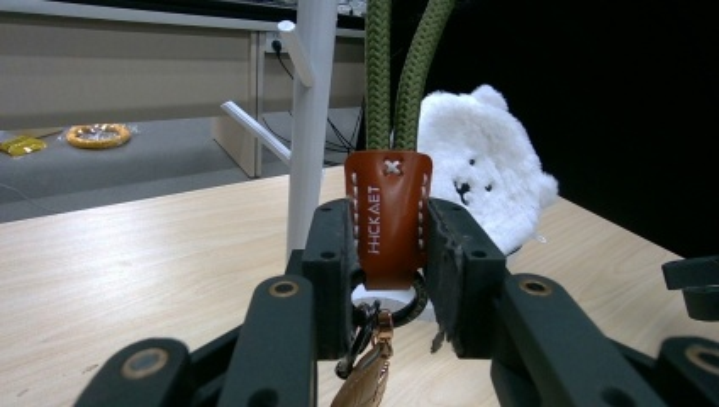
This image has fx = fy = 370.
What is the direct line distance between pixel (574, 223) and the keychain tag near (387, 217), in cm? ~49.8 cm
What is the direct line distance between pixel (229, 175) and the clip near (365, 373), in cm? ~173.7 cm
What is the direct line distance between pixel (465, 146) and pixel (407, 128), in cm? ~21.1 cm
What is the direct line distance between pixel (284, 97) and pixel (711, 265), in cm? ~151.6 cm
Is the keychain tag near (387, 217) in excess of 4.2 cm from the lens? yes
